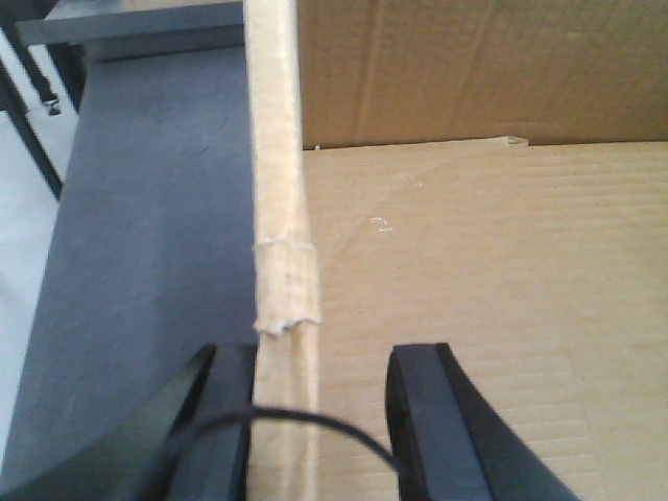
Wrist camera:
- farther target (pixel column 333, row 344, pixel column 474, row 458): pixel column 333, row 344
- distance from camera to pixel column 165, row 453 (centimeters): 7.2
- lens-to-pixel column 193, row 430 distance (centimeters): 8.0
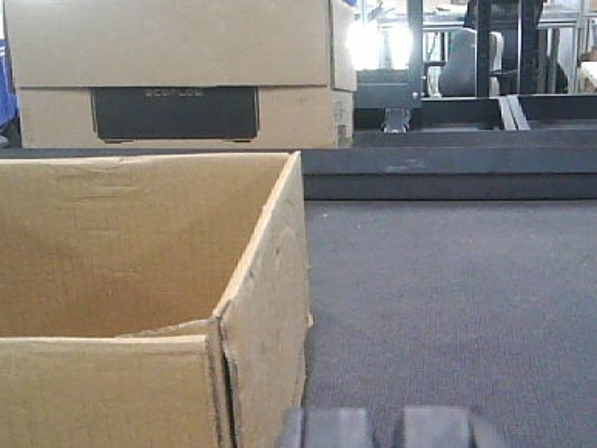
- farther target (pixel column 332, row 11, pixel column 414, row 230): pixel column 332, row 11
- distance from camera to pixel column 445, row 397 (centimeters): 59.3
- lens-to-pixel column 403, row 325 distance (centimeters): 71.1
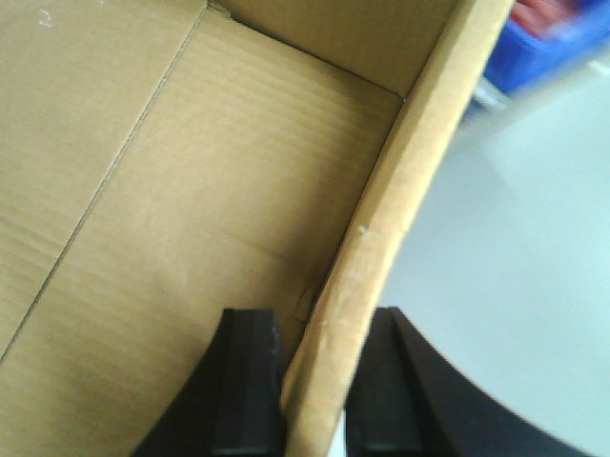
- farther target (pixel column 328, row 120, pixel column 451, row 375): pixel column 328, row 120
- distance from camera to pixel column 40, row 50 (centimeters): 30.4
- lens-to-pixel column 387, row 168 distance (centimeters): 11.4
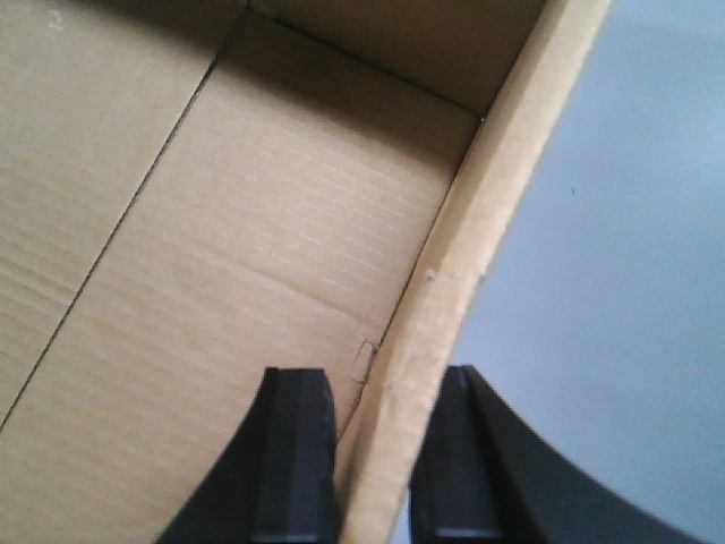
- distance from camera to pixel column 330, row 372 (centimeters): 26.2
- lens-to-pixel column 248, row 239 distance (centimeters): 28.6
